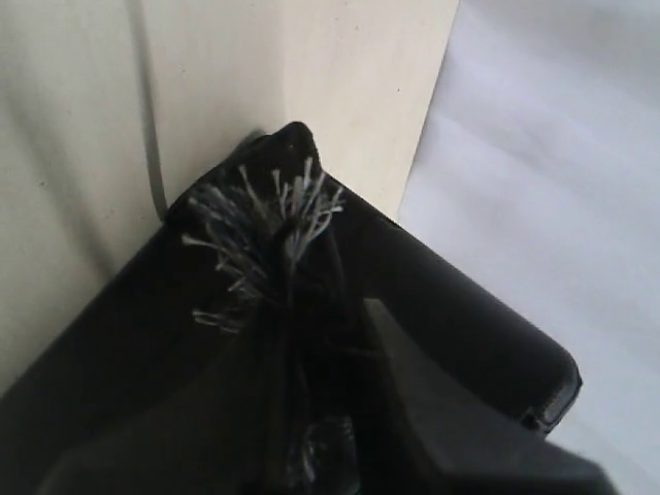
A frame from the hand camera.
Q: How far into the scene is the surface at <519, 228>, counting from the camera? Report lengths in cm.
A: 53cm
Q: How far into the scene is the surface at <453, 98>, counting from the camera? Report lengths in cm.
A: 49cm
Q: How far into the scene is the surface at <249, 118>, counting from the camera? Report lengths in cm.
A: 31cm
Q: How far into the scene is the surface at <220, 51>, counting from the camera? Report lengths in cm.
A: 26cm
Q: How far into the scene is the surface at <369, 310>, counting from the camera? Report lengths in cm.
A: 11cm
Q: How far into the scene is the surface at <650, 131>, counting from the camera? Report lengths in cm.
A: 37cm
